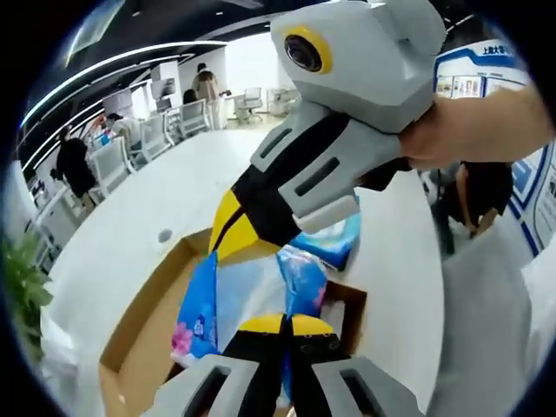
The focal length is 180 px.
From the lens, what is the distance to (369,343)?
20.8 cm

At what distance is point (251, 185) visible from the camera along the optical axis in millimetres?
110

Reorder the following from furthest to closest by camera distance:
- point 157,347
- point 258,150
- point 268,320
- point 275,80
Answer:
1. point 275,80
2. point 157,347
3. point 258,150
4. point 268,320

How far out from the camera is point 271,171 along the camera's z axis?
0.355 ft

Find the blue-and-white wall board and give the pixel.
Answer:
[486,65]

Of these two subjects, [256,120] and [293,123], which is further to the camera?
[256,120]

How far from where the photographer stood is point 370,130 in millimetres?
77

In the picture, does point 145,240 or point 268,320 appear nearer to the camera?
point 268,320

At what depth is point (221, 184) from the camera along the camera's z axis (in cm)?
49.3

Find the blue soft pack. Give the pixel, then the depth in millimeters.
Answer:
(198,313), 101 millimeters

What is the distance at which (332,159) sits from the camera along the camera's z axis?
8.5cm

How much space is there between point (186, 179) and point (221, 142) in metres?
0.334

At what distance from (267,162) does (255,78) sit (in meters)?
5.209

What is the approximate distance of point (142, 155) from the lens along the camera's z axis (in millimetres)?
1584

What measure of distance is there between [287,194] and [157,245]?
15.44 inches

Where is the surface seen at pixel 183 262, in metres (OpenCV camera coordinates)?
(-0.187, 0.066, 0.288)

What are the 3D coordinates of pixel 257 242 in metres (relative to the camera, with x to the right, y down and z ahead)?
(-0.016, 0.009, 0.097)

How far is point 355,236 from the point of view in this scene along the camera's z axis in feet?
0.993

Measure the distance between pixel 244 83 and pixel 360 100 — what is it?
5366mm
